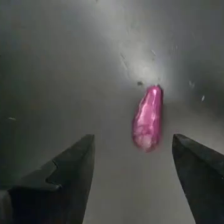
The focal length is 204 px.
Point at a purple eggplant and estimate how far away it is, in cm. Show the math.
Pixel: (147, 117)
Edges: (145, 151), (148, 86)
Apparent size = √((148 − 145)² + (151 − 86)²) = 65 px
Physical size ≈ 5.6 cm
Distance from the camera = focal length × physical size / apparent size = 204 × 5.6 / 65 = 17.6 cm
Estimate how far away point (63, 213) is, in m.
0.061
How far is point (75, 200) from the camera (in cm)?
7.2
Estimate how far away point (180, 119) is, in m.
0.180
